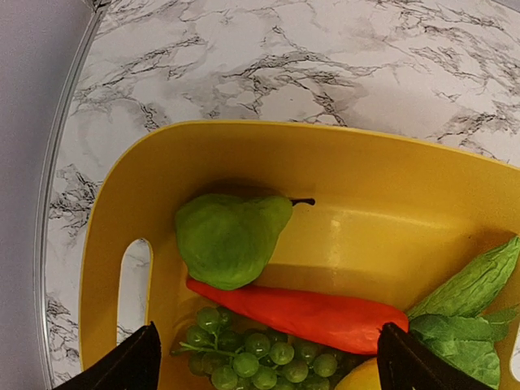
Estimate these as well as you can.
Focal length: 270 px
**Question:** If someone meant to list the green pear at pixel (227, 240) and the lemon at pixel (366, 379) from left to right but mistakenly went right to left, which would they name first, the green pear at pixel (227, 240) or the lemon at pixel (366, 379)?
**Answer:** the lemon

**Question:** If this photo were rotated 90 degrees counterclockwise, would the lemon at pixel (366, 379) be below or above the green grapes at pixel (260, 357)?
**Answer:** above

**Question:** Treated as a south-up map, would the green pear at pixel (227, 240) lie to the north of the green grapes at pixel (260, 357)?
**Answer:** no

